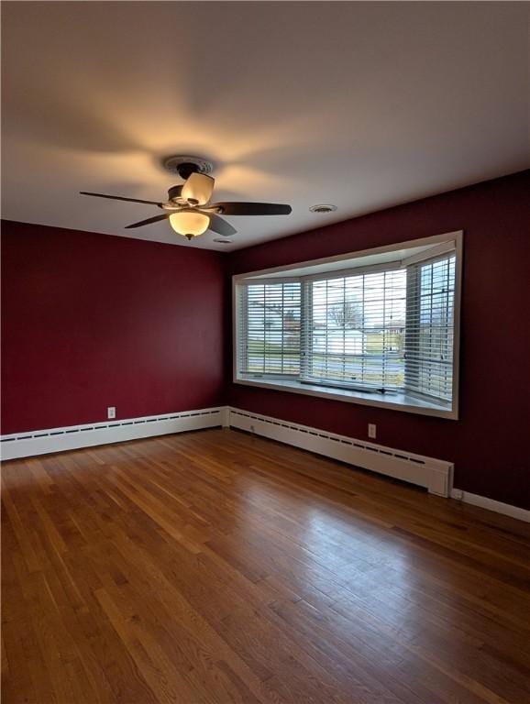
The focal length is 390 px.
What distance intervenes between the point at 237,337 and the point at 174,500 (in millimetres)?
2717

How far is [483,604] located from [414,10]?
102 inches

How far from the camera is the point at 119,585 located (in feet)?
6.86

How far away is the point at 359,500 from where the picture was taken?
10.2ft

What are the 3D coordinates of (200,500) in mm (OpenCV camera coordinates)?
(-519, 1189, 3121)

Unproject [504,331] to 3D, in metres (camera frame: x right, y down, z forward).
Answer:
(1.74, -0.15, 2.83)

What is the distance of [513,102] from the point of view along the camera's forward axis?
188 centimetres

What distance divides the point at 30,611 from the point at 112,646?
1.73 ft

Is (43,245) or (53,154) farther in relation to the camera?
(43,245)

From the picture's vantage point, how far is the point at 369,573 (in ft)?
7.20

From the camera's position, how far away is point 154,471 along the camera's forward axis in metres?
3.75

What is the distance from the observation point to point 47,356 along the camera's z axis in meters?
4.20

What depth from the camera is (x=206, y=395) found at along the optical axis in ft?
17.9

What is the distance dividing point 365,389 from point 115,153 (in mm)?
3083

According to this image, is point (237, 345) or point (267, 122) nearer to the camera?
point (267, 122)

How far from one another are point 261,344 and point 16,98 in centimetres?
373

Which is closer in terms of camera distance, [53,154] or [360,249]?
[53,154]

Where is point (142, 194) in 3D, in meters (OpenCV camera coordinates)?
(-0.98, -1.26, 3.12)

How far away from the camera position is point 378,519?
2.81 meters

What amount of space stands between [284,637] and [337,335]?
10.3 feet

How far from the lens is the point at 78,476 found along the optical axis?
3656mm

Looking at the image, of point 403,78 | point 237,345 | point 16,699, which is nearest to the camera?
point 16,699

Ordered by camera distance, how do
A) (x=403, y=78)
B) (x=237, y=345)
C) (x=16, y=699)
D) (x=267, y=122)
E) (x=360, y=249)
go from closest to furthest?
1. (x=16, y=699)
2. (x=403, y=78)
3. (x=267, y=122)
4. (x=360, y=249)
5. (x=237, y=345)
